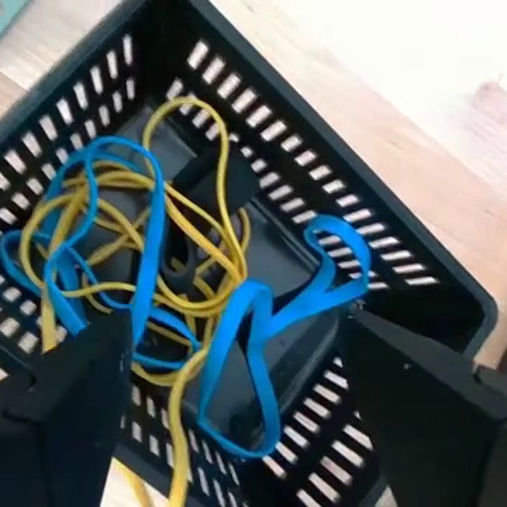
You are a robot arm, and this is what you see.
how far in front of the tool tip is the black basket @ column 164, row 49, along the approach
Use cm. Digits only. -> 6.6
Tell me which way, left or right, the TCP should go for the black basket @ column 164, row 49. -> left
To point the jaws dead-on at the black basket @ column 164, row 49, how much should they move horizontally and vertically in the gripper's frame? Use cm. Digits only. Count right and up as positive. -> -2.2, 6.5
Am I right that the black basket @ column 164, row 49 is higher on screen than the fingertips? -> yes
